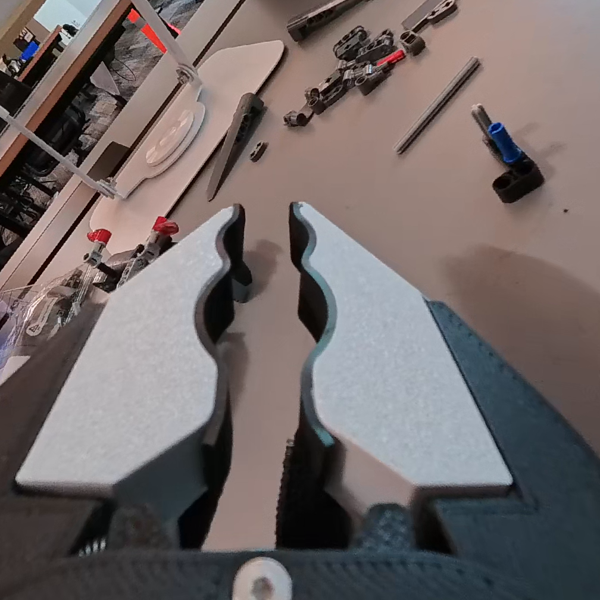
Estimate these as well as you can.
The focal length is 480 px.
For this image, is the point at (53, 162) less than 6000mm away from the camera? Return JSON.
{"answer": true}
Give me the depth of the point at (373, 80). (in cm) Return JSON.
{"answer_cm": 26.0}
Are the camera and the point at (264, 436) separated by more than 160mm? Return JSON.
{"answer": true}
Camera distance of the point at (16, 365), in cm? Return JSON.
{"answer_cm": 34.3}
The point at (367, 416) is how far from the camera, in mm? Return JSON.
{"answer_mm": 75}
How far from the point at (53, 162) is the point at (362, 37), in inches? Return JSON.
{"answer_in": 133.4}
